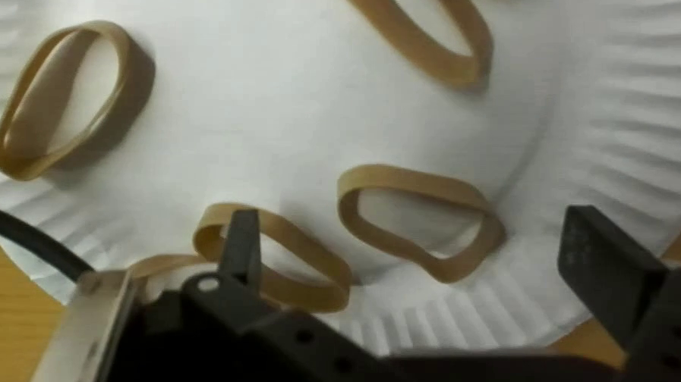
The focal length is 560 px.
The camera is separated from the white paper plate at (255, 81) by 15.9 centimeters.
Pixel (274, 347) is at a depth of 9.0 centimeters.
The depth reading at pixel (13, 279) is 20.4 centimeters.
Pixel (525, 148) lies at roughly 16.5 centimeters from the camera.
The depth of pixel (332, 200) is 17.7 centimeters.
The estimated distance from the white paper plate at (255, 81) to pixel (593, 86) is 9.4 centimeters.
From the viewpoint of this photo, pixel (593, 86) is 15.5 centimeters away.
